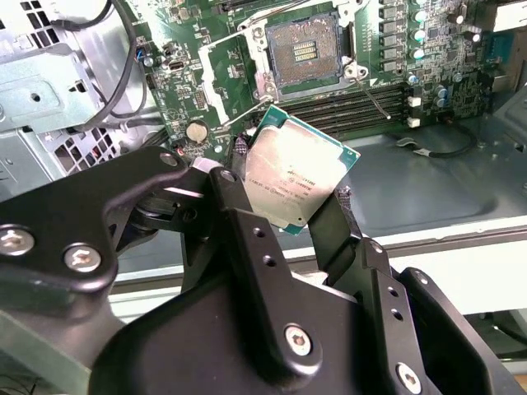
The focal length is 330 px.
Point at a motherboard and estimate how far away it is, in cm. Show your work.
Location: (356, 67)
Opposite edges: (147, 80), (492, 80)
Apparent span = 492 - 147 = 345 px
Actual span ≈ 29.7 cm
Distance = focal length × actual span / apparent span = 330 × 29.7 / 345 = 28.4 cm
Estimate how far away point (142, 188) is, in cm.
9.1
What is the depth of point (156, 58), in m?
0.282
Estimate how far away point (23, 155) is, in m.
0.247
